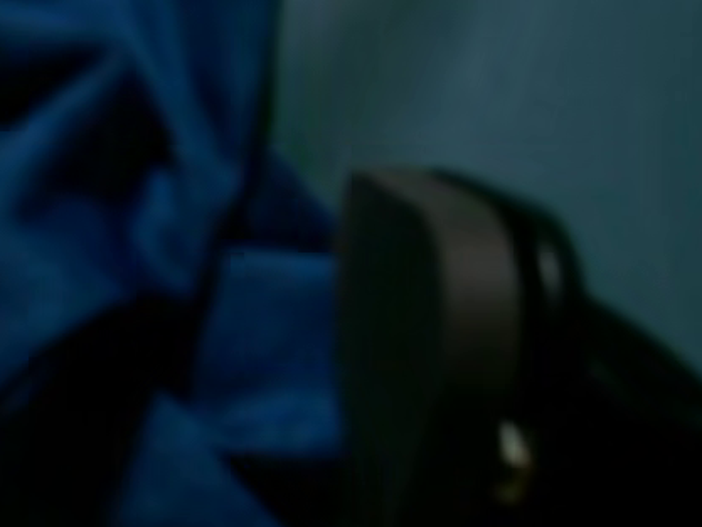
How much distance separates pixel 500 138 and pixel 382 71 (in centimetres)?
1.9

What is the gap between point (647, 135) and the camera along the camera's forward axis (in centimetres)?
14.5

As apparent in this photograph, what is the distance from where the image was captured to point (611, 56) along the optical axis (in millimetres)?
145

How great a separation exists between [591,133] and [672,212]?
16 millimetres

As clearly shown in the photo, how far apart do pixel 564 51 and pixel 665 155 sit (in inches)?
0.82

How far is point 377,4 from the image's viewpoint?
13.6cm

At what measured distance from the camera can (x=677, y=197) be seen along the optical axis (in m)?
0.146

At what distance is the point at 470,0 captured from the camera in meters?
0.141

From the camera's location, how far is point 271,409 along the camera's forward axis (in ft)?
0.378

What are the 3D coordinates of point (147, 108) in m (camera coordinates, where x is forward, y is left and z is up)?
(0.115, 0.026, 0.020)

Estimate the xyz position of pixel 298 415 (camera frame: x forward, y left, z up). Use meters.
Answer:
(0.116, 0.007, -0.019)

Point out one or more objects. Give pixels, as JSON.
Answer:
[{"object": "t-shirt", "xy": [2, 154]}]

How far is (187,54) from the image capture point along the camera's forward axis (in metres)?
0.118

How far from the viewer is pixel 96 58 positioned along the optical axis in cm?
11.3

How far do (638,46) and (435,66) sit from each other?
3.0cm
